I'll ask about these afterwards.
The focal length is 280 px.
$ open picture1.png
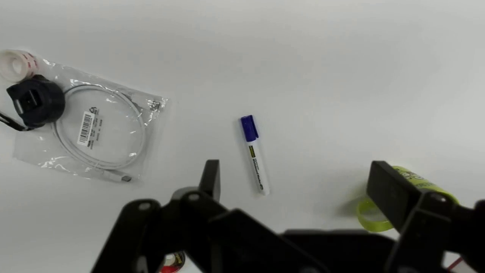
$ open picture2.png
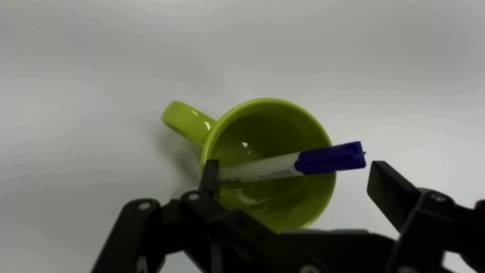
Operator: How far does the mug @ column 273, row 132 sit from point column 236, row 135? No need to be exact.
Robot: Best guess: 4 centimeters.
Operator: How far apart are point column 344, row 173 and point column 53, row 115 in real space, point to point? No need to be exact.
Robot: Close to 28 centimeters.
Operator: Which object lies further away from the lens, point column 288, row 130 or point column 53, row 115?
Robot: I'd go with point column 53, row 115.
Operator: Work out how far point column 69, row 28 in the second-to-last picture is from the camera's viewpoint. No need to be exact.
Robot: Its depth is about 38 centimeters.
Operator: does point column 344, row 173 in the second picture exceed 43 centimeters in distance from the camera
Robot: no
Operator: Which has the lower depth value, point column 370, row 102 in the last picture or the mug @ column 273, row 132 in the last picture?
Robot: The mug @ column 273, row 132 in the last picture, by the look of it.
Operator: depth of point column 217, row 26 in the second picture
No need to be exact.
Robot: Roughly 27 centimeters from the viewpoint.
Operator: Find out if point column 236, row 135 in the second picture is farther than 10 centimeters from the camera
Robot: yes
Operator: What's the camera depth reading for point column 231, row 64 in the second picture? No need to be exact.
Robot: Roughly 27 centimeters from the viewpoint.
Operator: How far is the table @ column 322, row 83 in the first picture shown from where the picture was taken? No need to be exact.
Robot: Looks like 42 centimeters.
